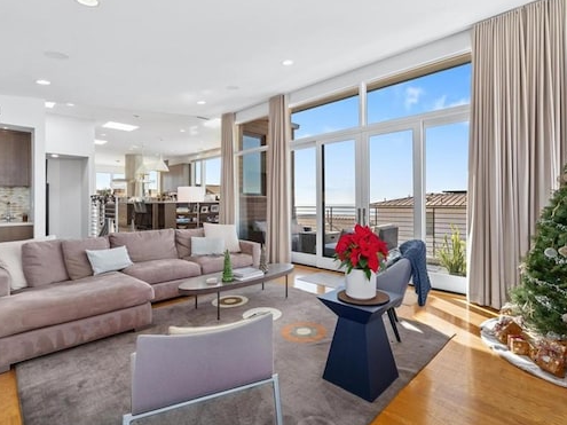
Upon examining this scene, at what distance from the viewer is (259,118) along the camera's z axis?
6.56m

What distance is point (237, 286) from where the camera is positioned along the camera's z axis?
3.42 meters

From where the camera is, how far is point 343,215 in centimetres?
527

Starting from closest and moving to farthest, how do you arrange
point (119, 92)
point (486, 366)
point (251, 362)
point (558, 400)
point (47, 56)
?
1. point (251, 362)
2. point (558, 400)
3. point (486, 366)
4. point (47, 56)
5. point (119, 92)

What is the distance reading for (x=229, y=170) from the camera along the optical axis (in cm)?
708

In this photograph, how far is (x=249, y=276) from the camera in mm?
3632

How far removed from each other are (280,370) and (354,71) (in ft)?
13.7

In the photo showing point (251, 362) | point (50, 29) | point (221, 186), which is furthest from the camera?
point (221, 186)

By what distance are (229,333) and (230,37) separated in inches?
130

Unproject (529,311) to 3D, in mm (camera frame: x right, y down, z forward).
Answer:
(1963, 782, 2565)

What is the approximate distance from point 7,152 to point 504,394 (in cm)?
755

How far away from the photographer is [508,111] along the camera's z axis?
3.22 m

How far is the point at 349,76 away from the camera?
4.86 m

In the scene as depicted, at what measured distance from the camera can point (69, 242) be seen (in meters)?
3.66

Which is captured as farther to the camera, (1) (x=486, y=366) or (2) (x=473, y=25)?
(2) (x=473, y=25)

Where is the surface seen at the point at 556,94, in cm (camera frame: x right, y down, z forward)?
(254, -110, 292)

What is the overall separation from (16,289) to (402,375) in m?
3.43

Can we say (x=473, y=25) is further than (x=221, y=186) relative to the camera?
No

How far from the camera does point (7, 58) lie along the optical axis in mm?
4038

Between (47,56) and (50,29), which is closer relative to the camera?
(50,29)

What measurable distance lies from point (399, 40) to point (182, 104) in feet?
13.1

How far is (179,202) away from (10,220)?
3034 millimetres

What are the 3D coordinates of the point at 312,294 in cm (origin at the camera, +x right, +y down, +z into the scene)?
(36, 102, 412)
